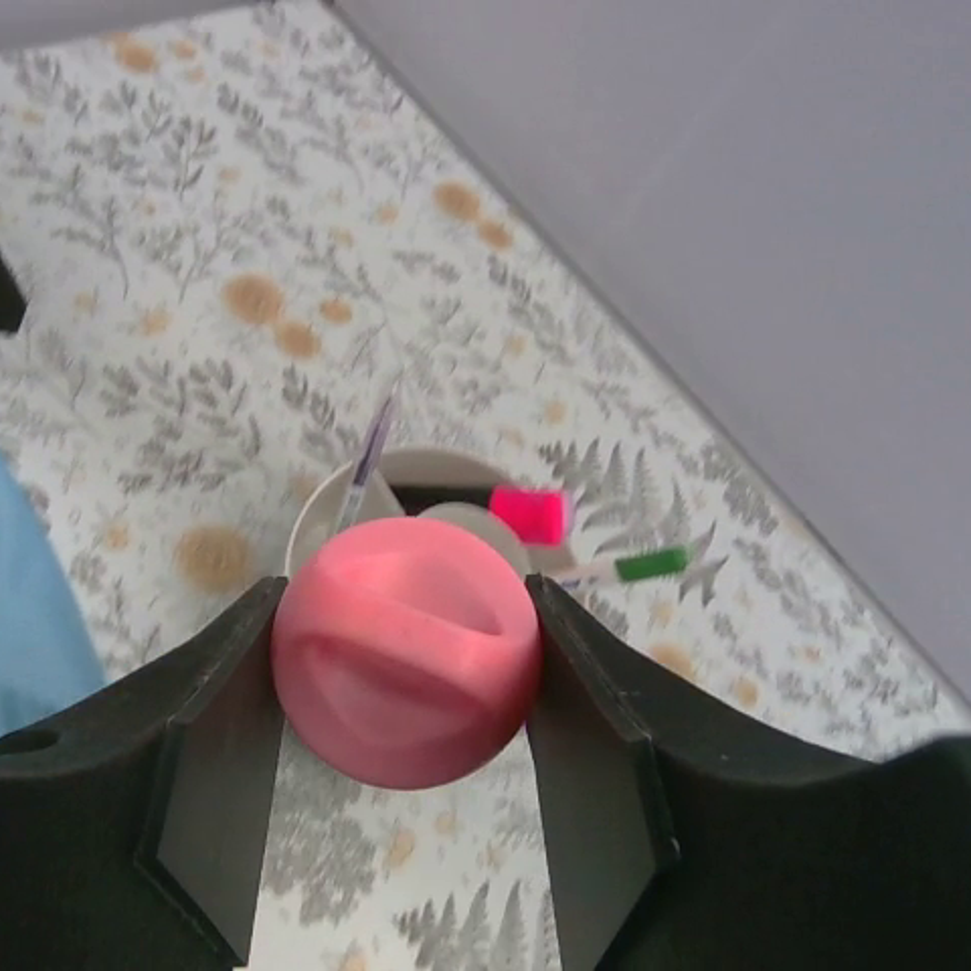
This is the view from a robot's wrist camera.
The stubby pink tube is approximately 0.044 m in width.
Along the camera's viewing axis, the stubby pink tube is 0.121 m out.
